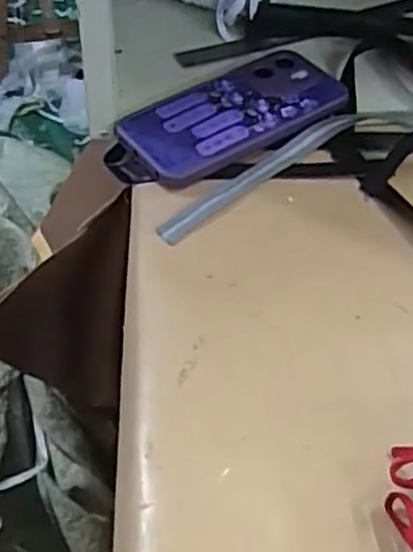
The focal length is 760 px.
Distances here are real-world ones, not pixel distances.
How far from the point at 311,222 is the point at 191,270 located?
0.299ft

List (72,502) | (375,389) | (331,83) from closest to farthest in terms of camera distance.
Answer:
(375,389) < (331,83) < (72,502)

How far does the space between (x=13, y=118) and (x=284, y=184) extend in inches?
50.34

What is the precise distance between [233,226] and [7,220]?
1.355 feet

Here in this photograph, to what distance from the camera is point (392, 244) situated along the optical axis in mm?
491

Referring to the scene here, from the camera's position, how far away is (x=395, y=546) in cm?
35.7

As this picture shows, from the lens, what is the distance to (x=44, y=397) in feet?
2.601

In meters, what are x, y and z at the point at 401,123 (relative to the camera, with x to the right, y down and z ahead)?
(0.141, -0.110, 0.545)

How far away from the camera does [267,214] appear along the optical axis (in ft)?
1.651

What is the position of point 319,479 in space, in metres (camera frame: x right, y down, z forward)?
(0.055, 0.099, 0.379)

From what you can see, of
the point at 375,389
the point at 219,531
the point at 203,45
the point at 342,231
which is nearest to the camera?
the point at 219,531

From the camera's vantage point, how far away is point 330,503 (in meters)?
0.370

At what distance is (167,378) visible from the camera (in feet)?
1.353

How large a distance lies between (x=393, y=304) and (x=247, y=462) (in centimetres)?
13.6

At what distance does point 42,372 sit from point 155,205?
0.937ft

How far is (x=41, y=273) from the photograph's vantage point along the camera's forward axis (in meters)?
0.626

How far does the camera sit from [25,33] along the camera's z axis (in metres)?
1.684

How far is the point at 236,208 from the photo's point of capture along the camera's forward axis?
1.659 ft

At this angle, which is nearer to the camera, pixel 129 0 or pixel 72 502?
pixel 129 0

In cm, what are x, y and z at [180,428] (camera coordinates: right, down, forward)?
(-1.4, 7.7, 39.2)

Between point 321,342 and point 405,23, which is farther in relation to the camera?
point 405,23

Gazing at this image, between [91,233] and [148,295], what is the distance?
151 millimetres

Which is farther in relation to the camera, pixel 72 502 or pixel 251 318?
pixel 72 502
